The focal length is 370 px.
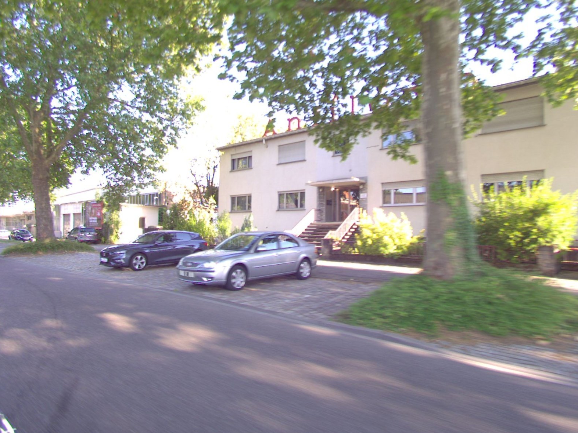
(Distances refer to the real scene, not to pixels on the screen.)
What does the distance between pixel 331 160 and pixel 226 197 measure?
32.7 ft

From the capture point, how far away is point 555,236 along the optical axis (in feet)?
39.4

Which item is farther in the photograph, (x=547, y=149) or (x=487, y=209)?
(x=487, y=209)

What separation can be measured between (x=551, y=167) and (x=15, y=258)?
24.7 m

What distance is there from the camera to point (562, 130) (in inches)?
629

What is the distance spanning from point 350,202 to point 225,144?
1174cm

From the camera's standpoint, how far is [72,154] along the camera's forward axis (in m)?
23.2

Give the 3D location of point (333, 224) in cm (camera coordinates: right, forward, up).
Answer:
(253, 2135, -45)

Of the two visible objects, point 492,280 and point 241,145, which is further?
point 241,145

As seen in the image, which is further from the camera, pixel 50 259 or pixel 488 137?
pixel 488 137

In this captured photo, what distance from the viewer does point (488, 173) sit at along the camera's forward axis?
17753 millimetres

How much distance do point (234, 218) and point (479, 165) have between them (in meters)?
17.1

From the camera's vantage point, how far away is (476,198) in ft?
58.9

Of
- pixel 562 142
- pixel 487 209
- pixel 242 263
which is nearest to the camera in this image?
pixel 242 263

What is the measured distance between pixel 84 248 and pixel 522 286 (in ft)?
73.5

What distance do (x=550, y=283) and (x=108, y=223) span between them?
3276 cm

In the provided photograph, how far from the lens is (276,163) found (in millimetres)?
26035

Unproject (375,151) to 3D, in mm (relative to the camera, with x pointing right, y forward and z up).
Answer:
(4935, 21282, 3626)

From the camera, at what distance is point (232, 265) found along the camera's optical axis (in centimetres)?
886

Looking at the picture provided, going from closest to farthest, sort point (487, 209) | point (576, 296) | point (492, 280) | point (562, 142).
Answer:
1. point (492, 280)
2. point (576, 296)
3. point (562, 142)
4. point (487, 209)

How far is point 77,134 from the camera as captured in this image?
24.1 m

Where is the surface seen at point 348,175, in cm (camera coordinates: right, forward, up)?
(356, 2233, 239)

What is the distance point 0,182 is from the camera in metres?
35.3
